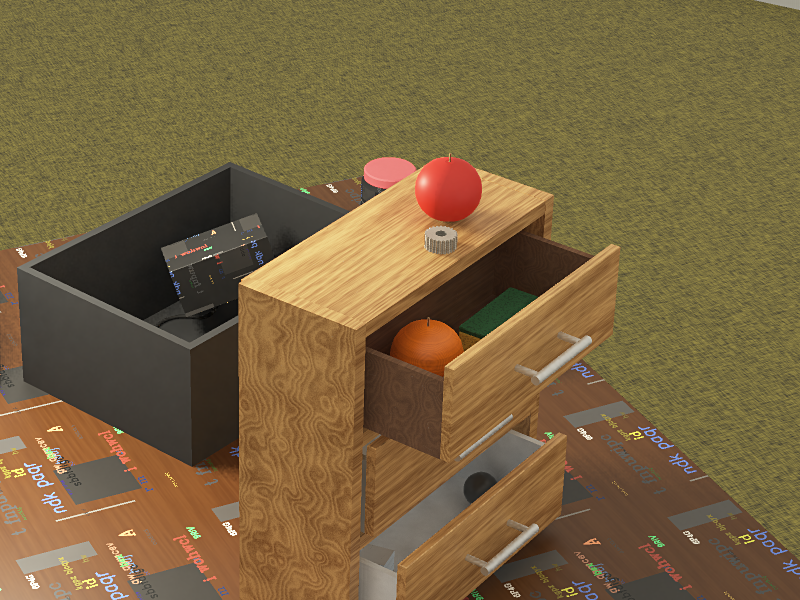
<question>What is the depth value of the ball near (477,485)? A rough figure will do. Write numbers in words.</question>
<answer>two hundred eighty centimetres</answer>
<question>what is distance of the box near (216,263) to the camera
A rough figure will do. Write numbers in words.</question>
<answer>three hundred twelve centimetres</answer>
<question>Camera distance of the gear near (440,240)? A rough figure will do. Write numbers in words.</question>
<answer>two hundred fifty-three centimetres</answer>
